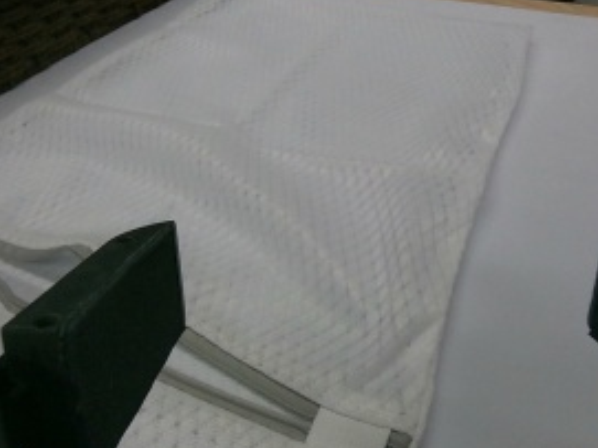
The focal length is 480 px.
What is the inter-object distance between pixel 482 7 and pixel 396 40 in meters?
0.097

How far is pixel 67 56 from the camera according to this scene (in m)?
0.372

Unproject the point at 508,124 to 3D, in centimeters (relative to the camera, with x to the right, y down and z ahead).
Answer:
(11.9, -5.6, 26.1)

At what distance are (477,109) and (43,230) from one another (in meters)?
0.239

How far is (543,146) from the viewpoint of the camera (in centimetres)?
24.5

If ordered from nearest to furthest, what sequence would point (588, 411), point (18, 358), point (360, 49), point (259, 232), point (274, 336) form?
point (18, 358) < point (588, 411) < point (274, 336) < point (259, 232) < point (360, 49)

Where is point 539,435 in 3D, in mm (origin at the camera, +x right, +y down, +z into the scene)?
(76, 67, 146)

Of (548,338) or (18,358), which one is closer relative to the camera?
(18,358)

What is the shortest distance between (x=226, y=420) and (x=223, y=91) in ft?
0.704

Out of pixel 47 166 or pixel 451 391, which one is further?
pixel 47 166

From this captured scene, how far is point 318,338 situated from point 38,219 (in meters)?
0.154

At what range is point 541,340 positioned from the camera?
6.62 inches

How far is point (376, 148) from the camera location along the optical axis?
0.256 m

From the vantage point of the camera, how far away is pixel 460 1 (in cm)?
39.3

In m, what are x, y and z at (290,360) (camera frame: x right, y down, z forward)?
(-0.003, 0.049, 0.174)

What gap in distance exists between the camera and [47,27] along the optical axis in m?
0.353

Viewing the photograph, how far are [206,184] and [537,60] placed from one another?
0.775 ft

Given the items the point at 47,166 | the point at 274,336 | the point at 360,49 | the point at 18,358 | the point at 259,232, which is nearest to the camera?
the point at 18,358

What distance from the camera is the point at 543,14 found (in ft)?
1.182

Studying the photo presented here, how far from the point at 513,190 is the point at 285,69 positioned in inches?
6.99

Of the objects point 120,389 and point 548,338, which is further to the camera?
point 548,338

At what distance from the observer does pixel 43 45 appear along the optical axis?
35.3 cm

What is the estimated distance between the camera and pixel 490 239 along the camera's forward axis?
0.204 metres
